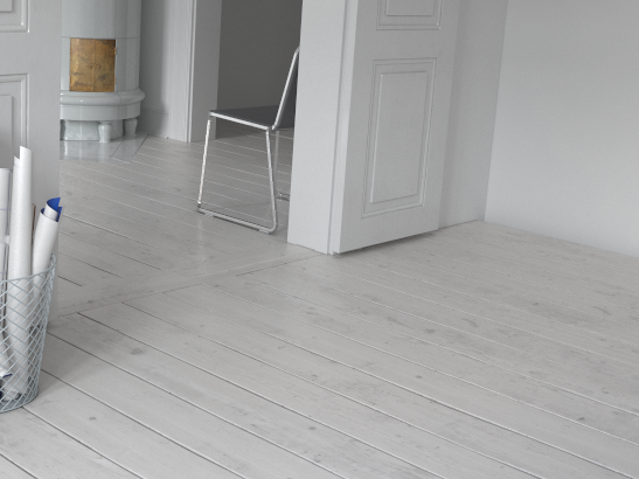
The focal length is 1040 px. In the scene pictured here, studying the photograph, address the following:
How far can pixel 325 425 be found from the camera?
2.60 m

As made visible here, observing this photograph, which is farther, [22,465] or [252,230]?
[252,230]

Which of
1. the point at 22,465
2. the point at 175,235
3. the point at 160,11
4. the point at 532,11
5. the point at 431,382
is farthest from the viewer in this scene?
the point at 160,11

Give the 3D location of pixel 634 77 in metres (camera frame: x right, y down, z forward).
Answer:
(1.31, -0.67, 4.36)

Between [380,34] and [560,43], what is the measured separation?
102cm

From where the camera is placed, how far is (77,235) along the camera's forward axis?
4.12m

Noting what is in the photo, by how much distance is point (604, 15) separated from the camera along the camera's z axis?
14.5 feet

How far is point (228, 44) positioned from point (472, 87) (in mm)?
3344

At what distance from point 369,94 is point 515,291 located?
3.03 feet

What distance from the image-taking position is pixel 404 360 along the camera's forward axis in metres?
3.06

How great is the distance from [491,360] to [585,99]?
182cm

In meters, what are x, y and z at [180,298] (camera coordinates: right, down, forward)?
(-0.47, 0.20, 3.46)

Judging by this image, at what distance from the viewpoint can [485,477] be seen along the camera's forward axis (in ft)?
7.86

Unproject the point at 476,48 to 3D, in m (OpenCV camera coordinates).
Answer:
(0.69, -0.84, 4.58)

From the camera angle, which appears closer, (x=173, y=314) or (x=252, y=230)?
(x=173, y=314)

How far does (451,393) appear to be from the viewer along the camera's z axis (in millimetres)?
2854

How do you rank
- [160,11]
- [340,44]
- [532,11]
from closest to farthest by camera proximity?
[340,44] < [532,11] < [160,11]

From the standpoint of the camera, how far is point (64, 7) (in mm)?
5889

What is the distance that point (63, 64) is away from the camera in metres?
5.98

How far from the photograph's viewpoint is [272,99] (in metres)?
8.08

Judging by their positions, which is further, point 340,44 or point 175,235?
point 175,235

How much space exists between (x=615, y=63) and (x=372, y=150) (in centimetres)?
115

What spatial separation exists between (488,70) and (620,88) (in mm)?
591
